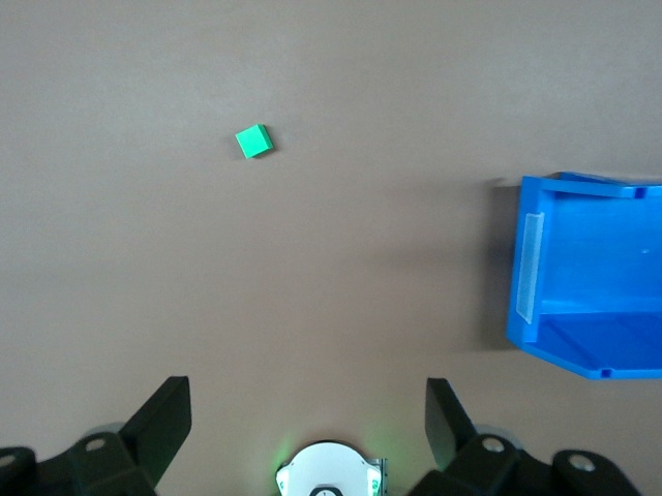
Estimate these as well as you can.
1. What's the depth to the green cube seen at [254, 141]?
Around 0.529 m.
2. Camera distance of the empty blue bin seen at [591, 278]?
It's 0.601 m away.
3. Could you work out the distance between the green cube seen at [254, 141] and the empty blue bin seen at [591, 278]?
Around 0.532 m.
4. So how far is the point at [345, 181] from the point at [617, 391]?
My estimate is 0.566 m.
5. How far off is the point at [182, 101] from whoever took this picture?
I'd estimate 0.550 m.
6. Would you say the point at [341, 236] sits under 1 m away from the camera? Write 1 for yes and 0 for no.
1
7. depth of the point at [469, 71]
About 0.529 m.
